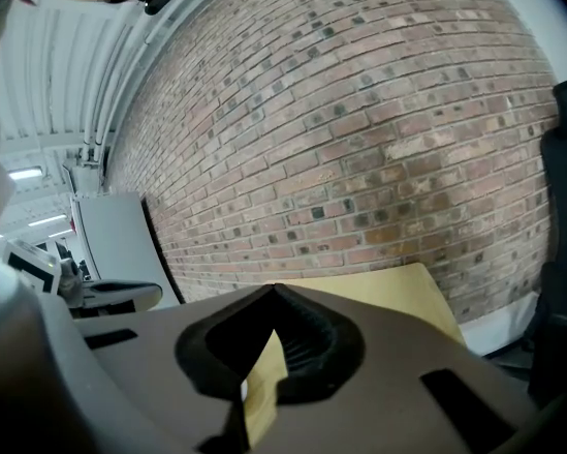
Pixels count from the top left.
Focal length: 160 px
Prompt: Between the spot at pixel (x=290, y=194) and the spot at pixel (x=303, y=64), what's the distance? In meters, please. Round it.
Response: Around 0.47m, point to point.

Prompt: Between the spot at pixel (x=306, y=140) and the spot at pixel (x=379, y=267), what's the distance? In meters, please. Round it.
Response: Around 0.49m, point to point.

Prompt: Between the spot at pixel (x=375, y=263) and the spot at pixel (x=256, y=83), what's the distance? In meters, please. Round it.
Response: Around 0.79m, point to point.

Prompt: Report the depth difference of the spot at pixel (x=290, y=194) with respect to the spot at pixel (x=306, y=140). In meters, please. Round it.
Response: The spot at pixel (x=290, y=194) is 0.08m farther back.

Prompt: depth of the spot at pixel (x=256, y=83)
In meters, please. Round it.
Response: It's about 0.44m away.

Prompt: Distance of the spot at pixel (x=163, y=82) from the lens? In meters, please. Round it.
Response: It's roughly 0.62m from the lens.

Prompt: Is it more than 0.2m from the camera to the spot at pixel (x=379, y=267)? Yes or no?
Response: yes

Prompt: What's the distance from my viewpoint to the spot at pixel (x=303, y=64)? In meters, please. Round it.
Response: Depth: 0.36m.

